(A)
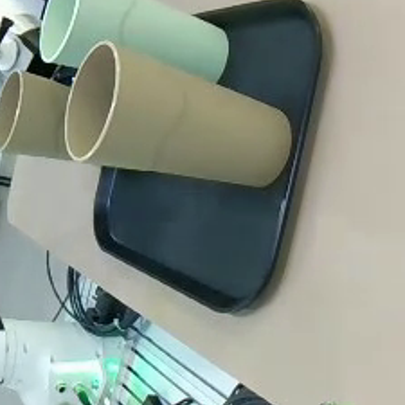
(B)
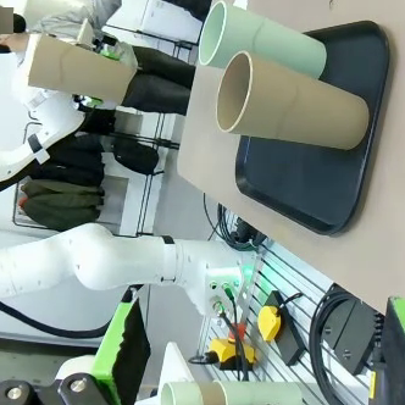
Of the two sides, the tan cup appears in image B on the right.
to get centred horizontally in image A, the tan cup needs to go right.
